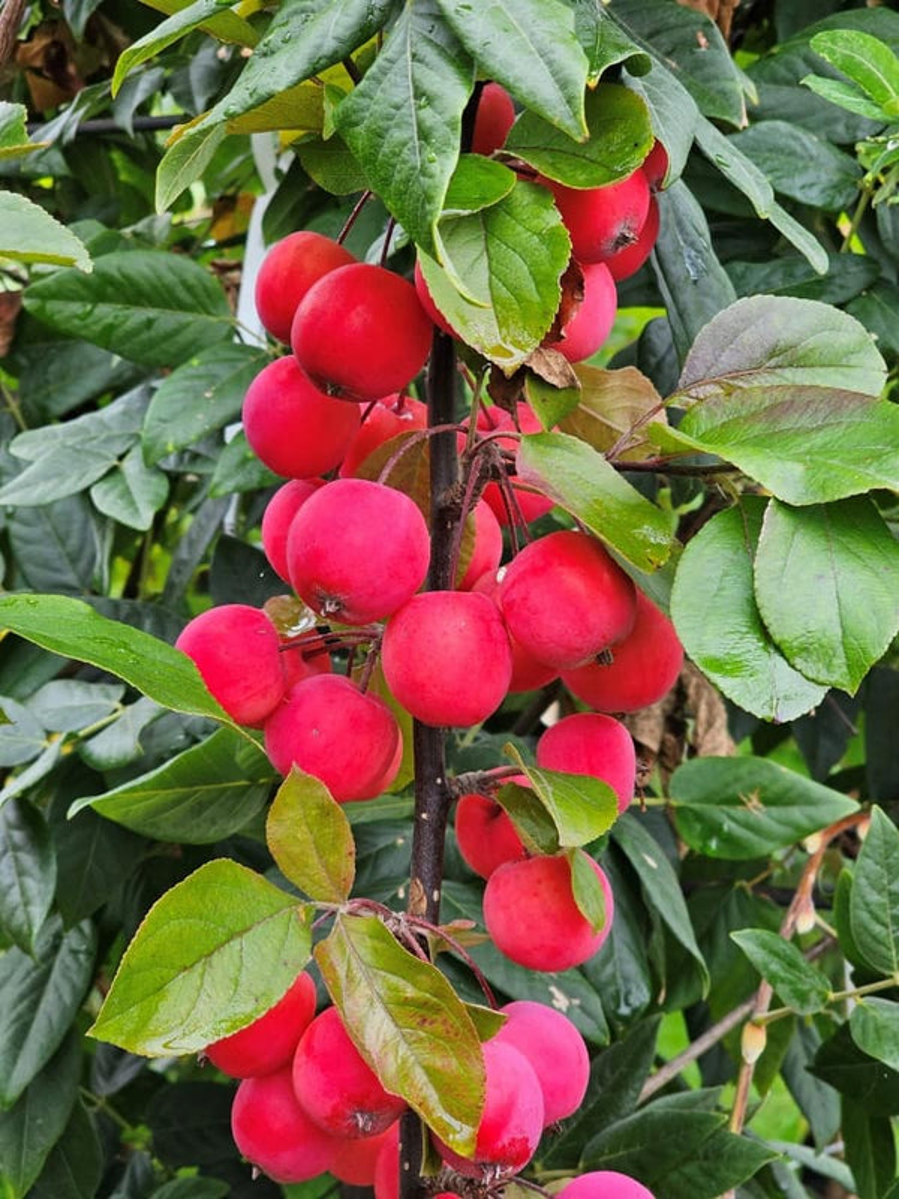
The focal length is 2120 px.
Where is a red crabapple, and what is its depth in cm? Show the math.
Pixel: (357, 550)
Opposite edges: (318, 612), (396, 490)
Apparent size = √((396 - 318)² + (612 - 490)²) = 145 px
True size ≈ 3.7 cm
Distance from the camera = focal length × true size / apparent size = 2120 × 3.7 / 145 = 54.1 cm
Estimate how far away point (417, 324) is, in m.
0.55
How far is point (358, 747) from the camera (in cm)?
57.4
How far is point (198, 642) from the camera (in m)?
0.58
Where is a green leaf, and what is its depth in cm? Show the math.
Pixel: (408, 1027)
Opposite edges: (339, 916), (474, 1147)
Apparent size = √((474 - 339)² + (1147 - 916)²) = 268 px
True size ≈ 6.4 cm
Distance from the camera = focal length × true size / apparent size = 2120 × 6.4 / 268 = 50.6 cm
